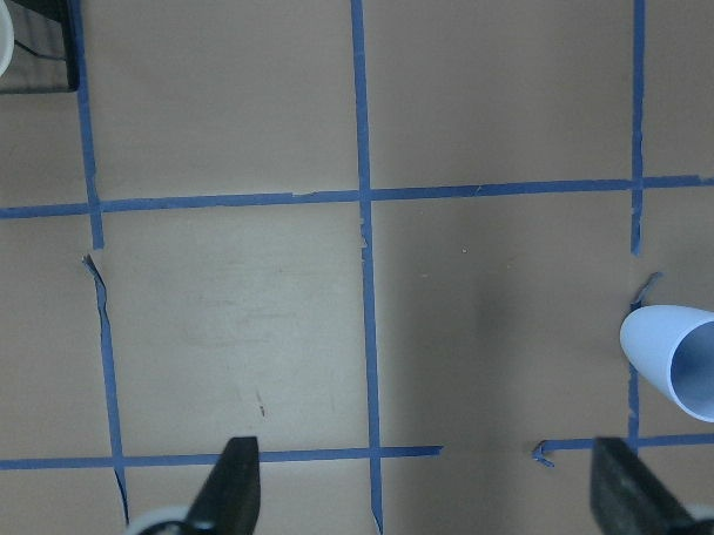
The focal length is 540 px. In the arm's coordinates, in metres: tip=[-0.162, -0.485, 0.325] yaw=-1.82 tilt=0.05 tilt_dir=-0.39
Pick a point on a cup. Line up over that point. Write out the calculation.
Cup: at (693, 352)
Where the gripper would land: (393, 296)
Error right in the image ≈ 0.257 m
Error up in the image ≈ -0.051 m
Image right, in the arm's axes = (cos(yaw), sin(yaw)) = (cos(-1.82), sin(-1.82)) = (-0.247, -0.969)
Image up, in the arm's axes = (-sin(yaw), cos(yaw)) = (0.969, -0.247)
Move = error right × image right + error up × image up = 0.257 × (-0.247, -0.969) + (-0.051) × (0.969, -0.247) = (-0.113, -0.236) m
New position = tip + move = (-0.162, -0.485) + (-0.113, -0.236) = (-0.275, -0.721) m
Distance to move = √((-0.113)² + (-0.236)²) = 0.262 m
Lined up before moving (within 0.02 m)? 0.262 ≥ 0.02, so no
